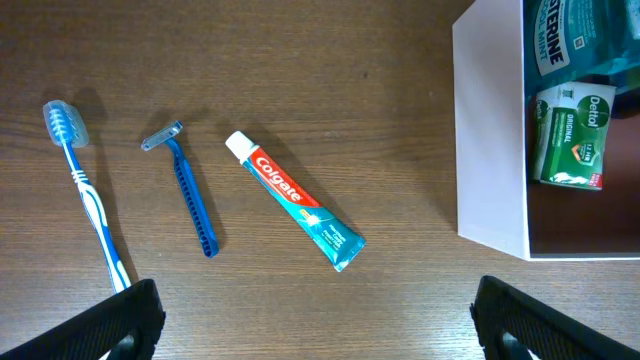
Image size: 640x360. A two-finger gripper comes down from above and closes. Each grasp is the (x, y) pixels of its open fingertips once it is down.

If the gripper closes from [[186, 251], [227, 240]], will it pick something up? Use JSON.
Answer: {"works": false, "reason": "off_balance"}

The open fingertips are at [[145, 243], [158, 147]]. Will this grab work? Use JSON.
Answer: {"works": false, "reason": "finger_hits_object"}

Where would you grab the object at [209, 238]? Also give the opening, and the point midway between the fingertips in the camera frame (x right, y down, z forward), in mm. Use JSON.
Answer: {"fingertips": [[172, 197], [213, 186]], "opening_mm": 36, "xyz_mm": [-109, 10, 277]}

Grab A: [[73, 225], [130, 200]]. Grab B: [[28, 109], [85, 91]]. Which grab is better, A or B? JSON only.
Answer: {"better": "A", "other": "off_balance"}

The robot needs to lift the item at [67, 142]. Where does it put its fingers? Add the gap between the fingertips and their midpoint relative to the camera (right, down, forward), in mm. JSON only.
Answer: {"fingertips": [[74, 202], [115, 190]], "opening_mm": 35, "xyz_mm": [-191, 13, 272]}

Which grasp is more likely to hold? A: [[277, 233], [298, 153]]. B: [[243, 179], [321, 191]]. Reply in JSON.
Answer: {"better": "A", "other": "slips"}

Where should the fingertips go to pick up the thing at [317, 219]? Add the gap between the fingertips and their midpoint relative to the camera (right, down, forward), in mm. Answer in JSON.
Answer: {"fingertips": [[275, 215], [315, 180]], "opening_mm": 46, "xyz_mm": [-22, 15, 278]}

